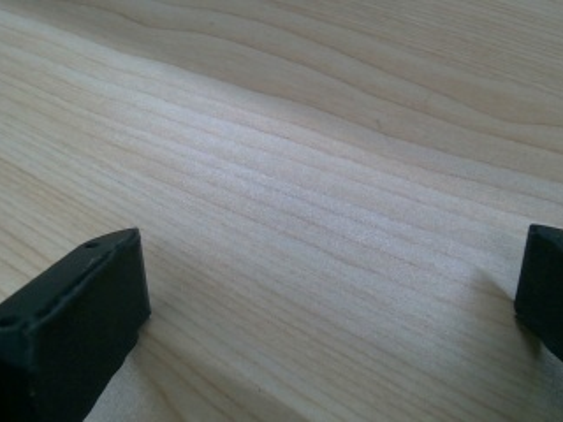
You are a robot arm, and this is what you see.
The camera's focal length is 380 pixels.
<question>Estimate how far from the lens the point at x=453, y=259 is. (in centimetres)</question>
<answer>Roughly 10.4 centimetres</answer>
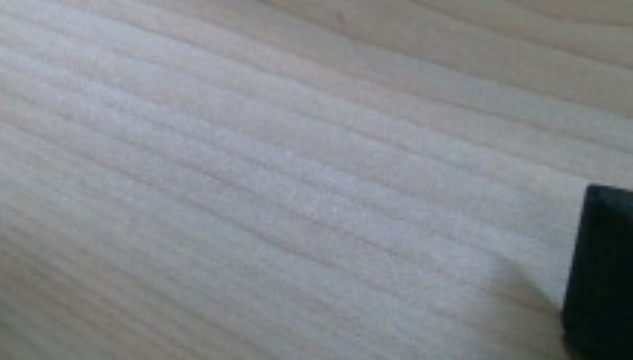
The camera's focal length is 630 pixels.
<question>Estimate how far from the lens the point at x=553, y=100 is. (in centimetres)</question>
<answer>Roughly 12.7 centimetres</answer>
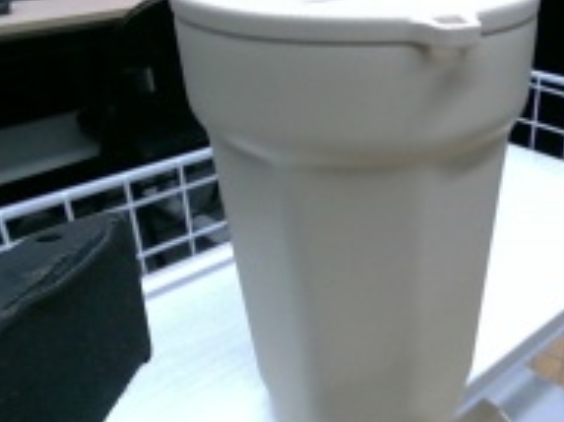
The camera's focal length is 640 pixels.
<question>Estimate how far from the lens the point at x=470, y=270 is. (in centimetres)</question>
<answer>Roughly 17.2 centimetres</answer>
